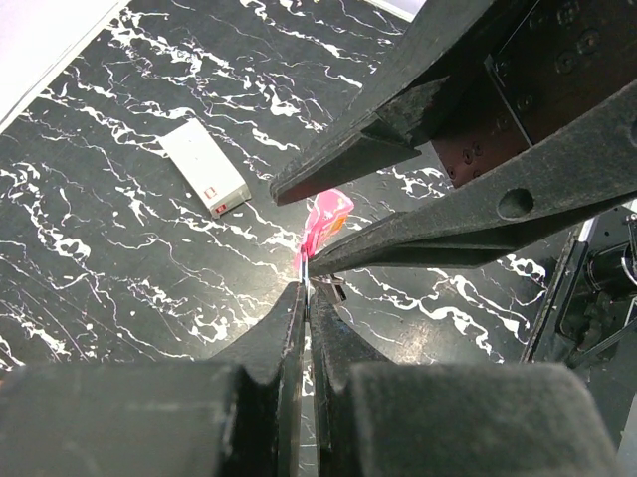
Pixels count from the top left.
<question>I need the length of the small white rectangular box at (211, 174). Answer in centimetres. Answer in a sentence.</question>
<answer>In real life, the small white rectangular box at (211, 174) is about 11.7cm long.</answer>
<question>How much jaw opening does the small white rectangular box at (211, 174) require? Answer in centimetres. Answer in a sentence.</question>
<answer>From the image, the width of the small white rectangular box at (211, 174) is estimated at 5.3cm.</answer>
